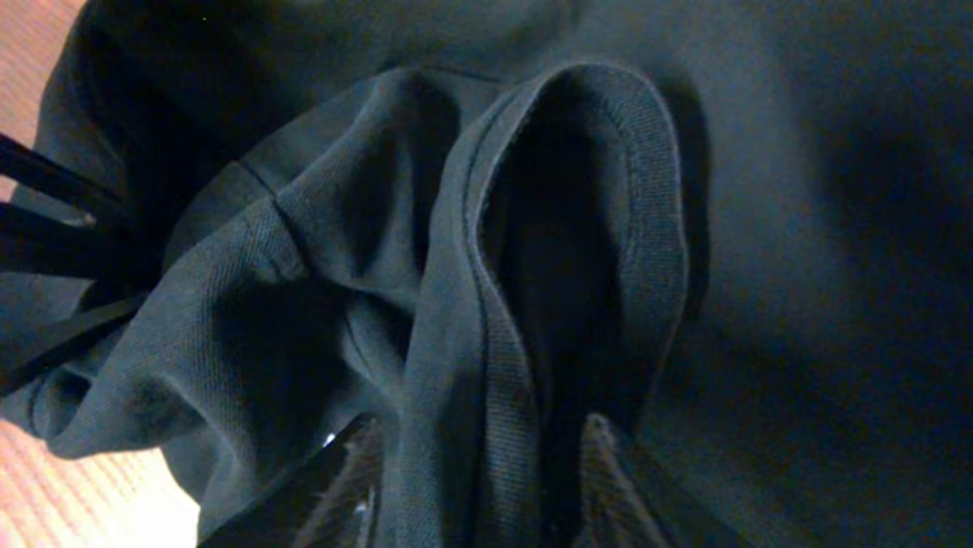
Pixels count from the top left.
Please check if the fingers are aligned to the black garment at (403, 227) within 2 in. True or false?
True

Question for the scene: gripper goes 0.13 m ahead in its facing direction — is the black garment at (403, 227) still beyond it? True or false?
False

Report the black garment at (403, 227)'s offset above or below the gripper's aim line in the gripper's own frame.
0.9 in up

